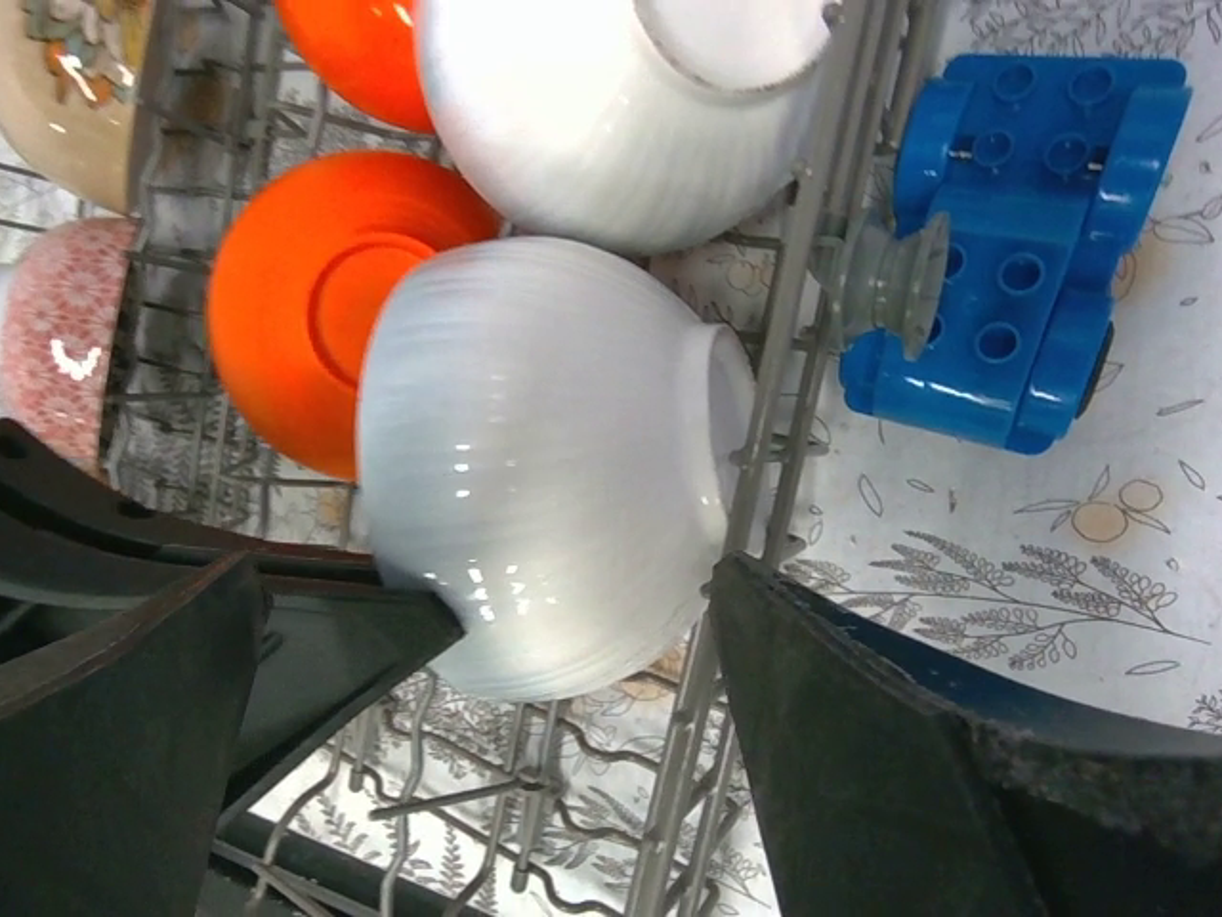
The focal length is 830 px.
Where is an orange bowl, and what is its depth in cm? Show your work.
Location: (365, 209)
Opposite edges: (250, 426), (407, 155)
Size in the image = sqrt((407 - 250)^2 + (426 - 155)^2) = 313 px
Real size ≈ 9.9 cm
Distance from the camera = focal length * real size / size in the image = 830 * 9.9 / 313 = 26.3 cm
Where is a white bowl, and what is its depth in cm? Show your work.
Location: (556, 396)
Opposite edges: (491, 696), (588, 246)
Size in the image = sqrt((588 - 491)^2 + (696 - 246)^2) = 460 px
Real size ≈ 11.0 cm
Distance from the camera = focal length * real size / size in the image = 830 * 11.0 / 460 = 19.8 cm
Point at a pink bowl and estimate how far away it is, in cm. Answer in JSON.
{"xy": [67, 281], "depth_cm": 32.3}
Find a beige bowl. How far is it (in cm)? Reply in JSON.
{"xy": [67, 58], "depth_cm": 30.3}
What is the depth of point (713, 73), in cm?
17.1
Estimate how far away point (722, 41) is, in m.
0.169
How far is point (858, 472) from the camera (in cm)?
24.5
